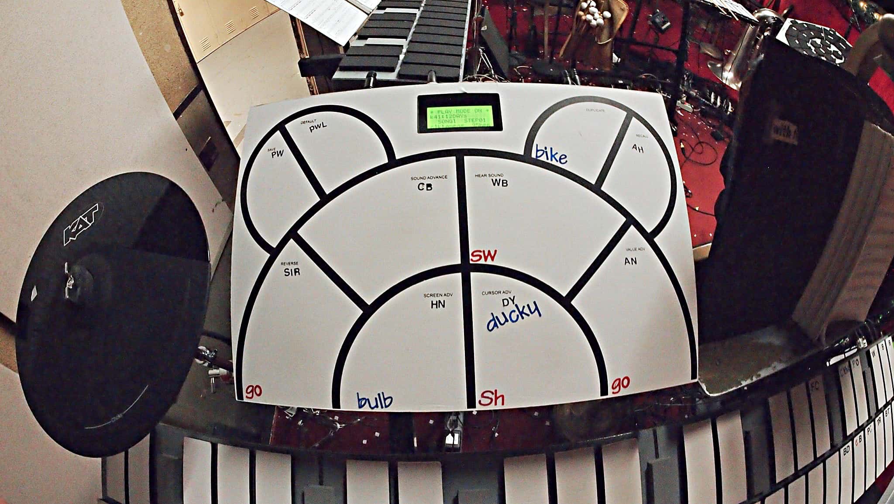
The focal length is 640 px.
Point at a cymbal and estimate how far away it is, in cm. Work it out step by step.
Pixel: (113, 312)
Endpoints: (75, 452), (147, 173)
Apparent span = sqrt((147 - 75)**2 + (452 - 173)**2) = 288 px
Actual span ~ 29.1 cm
Depth = focal length * actual span / apparent span = 640 * 29.1 / 288 = 64.7 cm
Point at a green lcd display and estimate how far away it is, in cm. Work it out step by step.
Pixel: (460, 116)
Endpoints: (427, 118), (493, 115)
Apparent span = sqrt((493 - 427)**2 + (118 - 115)**2) = 66 px
Actual span ~ 7.2 cm
Depth = focal length * actual span / apparent span = 640 * 7.2 / 66 = 69.8 cm
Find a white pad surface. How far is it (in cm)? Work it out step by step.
Pixel: (460, 250)
Endpoints: (235, 258), (689, 243)
Apparent span = sqrt((689 - 235)**2 + (258 - 243)**2) = 454 px
Actual span ~ 47.9 cm
Depth = focal length * actual span / apparent span = 640 * 47.9 / 454 = 67.5 cm
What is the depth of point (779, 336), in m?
0.71
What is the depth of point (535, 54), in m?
0.81
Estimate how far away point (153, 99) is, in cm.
68.9
